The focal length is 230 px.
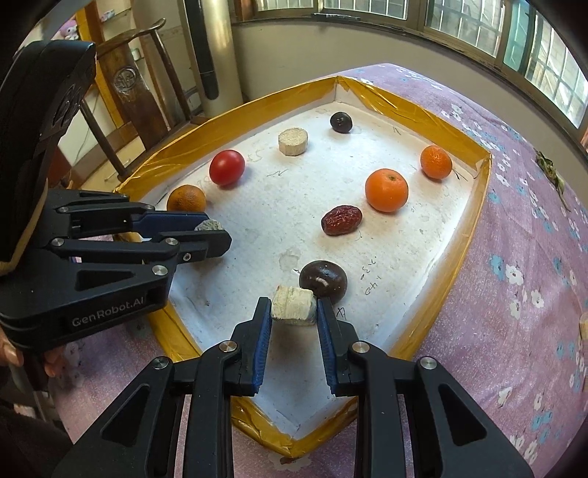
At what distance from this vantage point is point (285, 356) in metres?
0.12

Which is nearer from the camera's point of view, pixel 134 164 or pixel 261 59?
pixel 134 164

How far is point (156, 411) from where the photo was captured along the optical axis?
41mm

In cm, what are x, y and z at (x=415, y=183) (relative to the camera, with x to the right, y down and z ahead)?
(11.9, -6.0, 18.8)

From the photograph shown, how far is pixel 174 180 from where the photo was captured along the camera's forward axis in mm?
194

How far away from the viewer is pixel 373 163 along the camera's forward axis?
202 millimetres

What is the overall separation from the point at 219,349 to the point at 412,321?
0.330 ft

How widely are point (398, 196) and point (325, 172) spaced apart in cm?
7.2

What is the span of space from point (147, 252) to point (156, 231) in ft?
0.16

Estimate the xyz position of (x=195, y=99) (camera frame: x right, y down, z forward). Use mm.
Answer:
(-859, -1298, 1562)

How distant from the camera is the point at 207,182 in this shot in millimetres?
196

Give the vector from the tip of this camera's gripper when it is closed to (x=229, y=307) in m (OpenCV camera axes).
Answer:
(-0.041, 0.003, 0.007)

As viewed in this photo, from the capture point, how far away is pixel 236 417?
0.238ft

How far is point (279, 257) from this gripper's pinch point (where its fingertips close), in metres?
0.04

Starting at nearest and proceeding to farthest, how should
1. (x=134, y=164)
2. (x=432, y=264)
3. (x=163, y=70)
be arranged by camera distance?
(x=432, y=264)
(x=134, y=164)
(x=163, y=70)

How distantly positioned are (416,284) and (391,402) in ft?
0.35

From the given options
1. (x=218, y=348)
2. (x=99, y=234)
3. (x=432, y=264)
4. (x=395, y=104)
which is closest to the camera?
(x=218, y=348)

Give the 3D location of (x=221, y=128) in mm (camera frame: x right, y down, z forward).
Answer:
(-70, -117, 197)

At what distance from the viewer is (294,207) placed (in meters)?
0.17

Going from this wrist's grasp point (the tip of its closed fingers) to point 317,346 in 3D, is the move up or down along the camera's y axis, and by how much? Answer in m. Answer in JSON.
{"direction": "down", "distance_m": 0.023}

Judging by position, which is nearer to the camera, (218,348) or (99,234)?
(218,348)

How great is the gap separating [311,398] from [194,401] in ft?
0.27

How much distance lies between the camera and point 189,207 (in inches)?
6.09

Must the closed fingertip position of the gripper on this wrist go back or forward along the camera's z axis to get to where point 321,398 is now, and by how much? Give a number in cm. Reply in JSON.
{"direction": "back", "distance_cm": 2.3}

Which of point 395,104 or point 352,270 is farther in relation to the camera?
point 395,104

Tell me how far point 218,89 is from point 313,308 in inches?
73.76

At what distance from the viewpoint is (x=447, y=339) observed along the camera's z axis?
116mm
